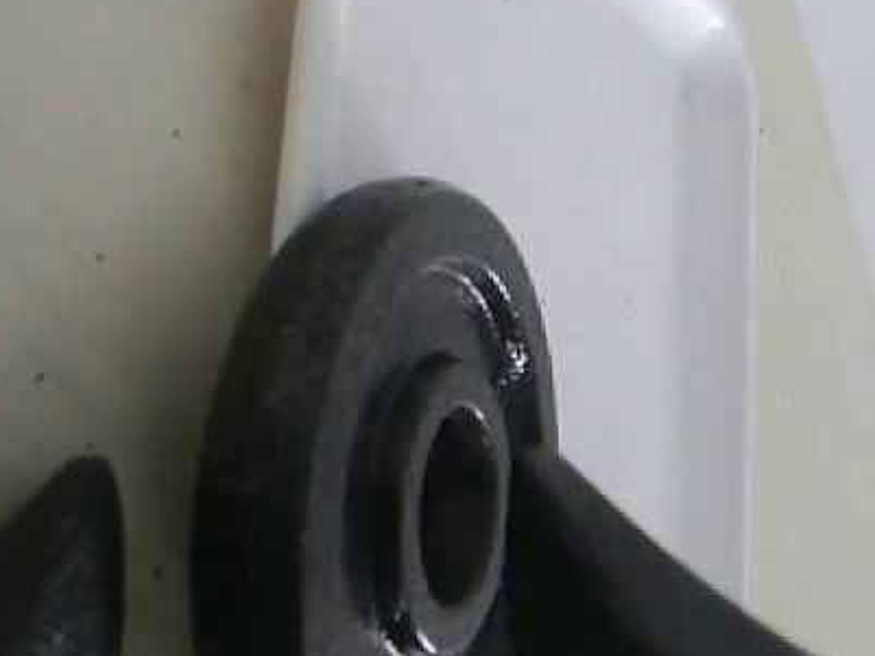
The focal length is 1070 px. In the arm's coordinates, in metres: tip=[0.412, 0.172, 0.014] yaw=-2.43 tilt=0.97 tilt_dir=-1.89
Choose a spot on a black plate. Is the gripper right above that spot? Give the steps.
Black plate: at (282, 591)
Where the gripper would land: (314, 523)
Gap right in the image ≈ -0.004 m
Gap up in the image ≈ -0.007 m
Image right, in the arm's axes = (cos(yaw), sin(yaw)) = (cos(-2.43), sin(-2.43)) = (-0.757, -0.653)
Image up, in the arm's axes = (-sin(yaw), cos(yaw)) = (0.653, -0.757)
Move = gap right × image right + gap up × image up = -0.004 × (-0.757, -0.653) + (-0.007) × (0.653, -0.757) = (-0.002, 0.008) m
New position = tip + move = (0.412, 0.172) + (-0.002, 0.008) = (0.410, 0.180) m
Length of the move = √((-0.002)² + 0.008²) = 0.008 m
Lined up (within 0.02 m)? 0.008 < 0.02, so yes
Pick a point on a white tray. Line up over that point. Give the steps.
White tray: at (542, 90)
Where the gripper would land: (314, 523)
Gap right in the image ≈ 0.105 m
Gap up in the image ≈ 0.072 m
Image right, in the arm's axes = (cos(yaw), sin(yaw)) = (cos(-2.43), sin(-2.43)) = (-0.757, -0.653)
Image up, in the arm's axes = (-sin(yaw), cos(yaw)) = (0.653, -0.757)
Move = gap right × image right + gap up × image up = 0.105 × (-0.757, -0.653) + 0.072 × (0.653, -0.757) = (-0.032, -0.123) m
New position = tip + move = (0.412, 0.172) + (-0.032, -0.123) = (0.380, 0.049) m
Length of the move = √((-0.032)² + (-0.123)²) = 0.127 m
Lined up to begin with (within 0.02 m)? 0.127 ≥ 0.02, so no
